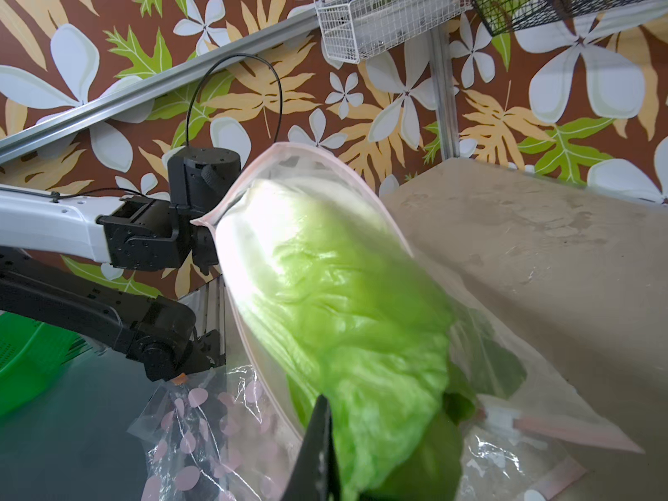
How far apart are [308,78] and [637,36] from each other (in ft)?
1.805

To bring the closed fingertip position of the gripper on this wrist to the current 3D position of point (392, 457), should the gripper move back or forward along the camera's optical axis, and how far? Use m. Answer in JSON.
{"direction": "back", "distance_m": 0.030}

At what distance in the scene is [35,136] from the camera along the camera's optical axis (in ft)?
1.622

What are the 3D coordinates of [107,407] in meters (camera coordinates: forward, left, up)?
(0.524, 0.419, -0.271)

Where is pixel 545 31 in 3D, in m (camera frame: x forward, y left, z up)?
(0.487, -0.373, 0.358)

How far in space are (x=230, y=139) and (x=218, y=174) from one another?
0.387 metres

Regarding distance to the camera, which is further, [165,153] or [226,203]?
[165,153]

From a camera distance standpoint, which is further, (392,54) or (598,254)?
(392,54)

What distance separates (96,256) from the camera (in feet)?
1.038

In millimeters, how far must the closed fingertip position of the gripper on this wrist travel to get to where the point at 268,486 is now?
320

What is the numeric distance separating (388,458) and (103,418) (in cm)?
65.5

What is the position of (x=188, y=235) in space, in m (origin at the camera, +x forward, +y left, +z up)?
(0.328, 0.169, 0.016)

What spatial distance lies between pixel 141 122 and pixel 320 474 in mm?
687

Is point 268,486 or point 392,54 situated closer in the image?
point 268,486

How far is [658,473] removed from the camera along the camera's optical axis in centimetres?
22.7

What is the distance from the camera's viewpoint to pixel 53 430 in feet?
1.737

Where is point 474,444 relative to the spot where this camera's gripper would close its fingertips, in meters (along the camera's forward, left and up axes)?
(0.191, -0.142, -0.135)

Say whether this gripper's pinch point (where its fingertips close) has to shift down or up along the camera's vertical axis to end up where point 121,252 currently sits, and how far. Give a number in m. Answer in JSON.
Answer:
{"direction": "up", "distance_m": 0.048}

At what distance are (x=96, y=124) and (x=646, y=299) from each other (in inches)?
35.11

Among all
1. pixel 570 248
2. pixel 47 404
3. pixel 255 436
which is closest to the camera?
pixel 255 436

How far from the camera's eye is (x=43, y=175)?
1.772 feet

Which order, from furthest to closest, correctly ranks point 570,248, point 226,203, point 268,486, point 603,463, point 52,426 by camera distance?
point 52,426
point 570,248
point 268,486
point 603,463
point 226,203

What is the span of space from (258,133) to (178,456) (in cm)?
57.6

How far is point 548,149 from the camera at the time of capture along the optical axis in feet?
1.896

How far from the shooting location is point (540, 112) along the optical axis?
55.9 centimetres

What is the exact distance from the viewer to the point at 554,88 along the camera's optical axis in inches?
20.29

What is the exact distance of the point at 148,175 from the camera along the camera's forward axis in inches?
23.67
